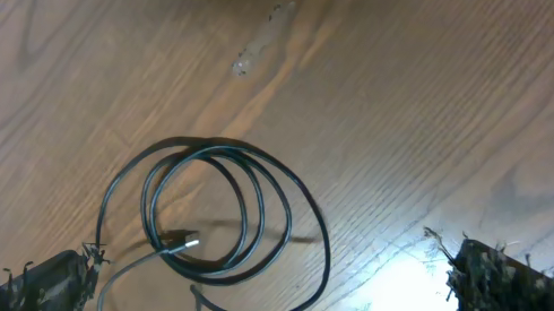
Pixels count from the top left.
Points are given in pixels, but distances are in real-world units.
Query: What distance is there between the spot at pixel x=54, y=117 and the spot at pixel x=52, y=13? Reply in plain English.
Result: ~110 mm
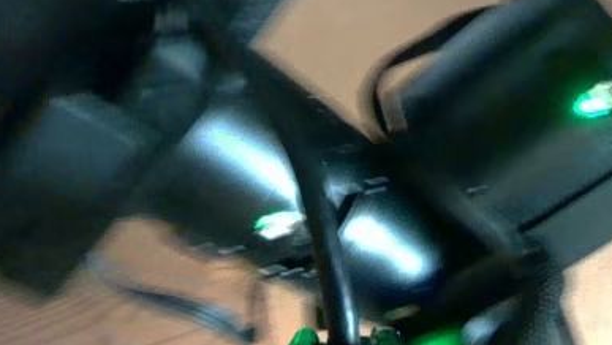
Query: What distance is there between the spot at pixel x=595, y=250 and the spot at pixel x=500, y=303? Reply in plain English.
Result: ~32 mm
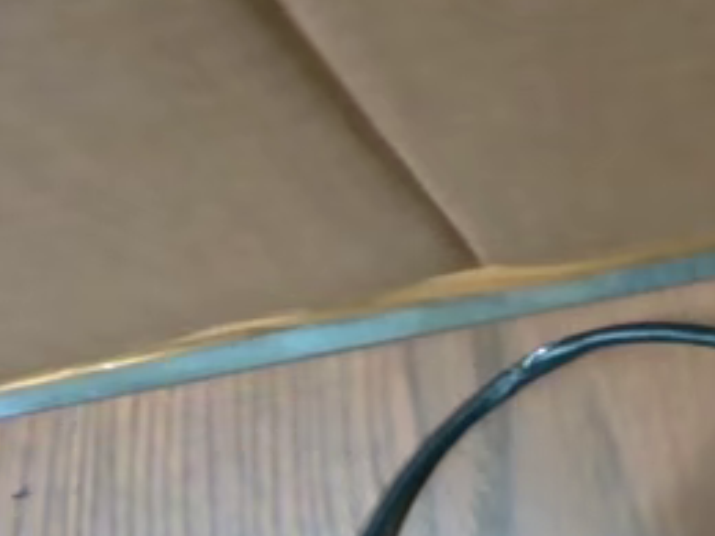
Query: What distance is there between the spot at pixel x=86, y=193 and the spot at pixel x=603, y=534? Reply in plain English.
Result: ~124 mm
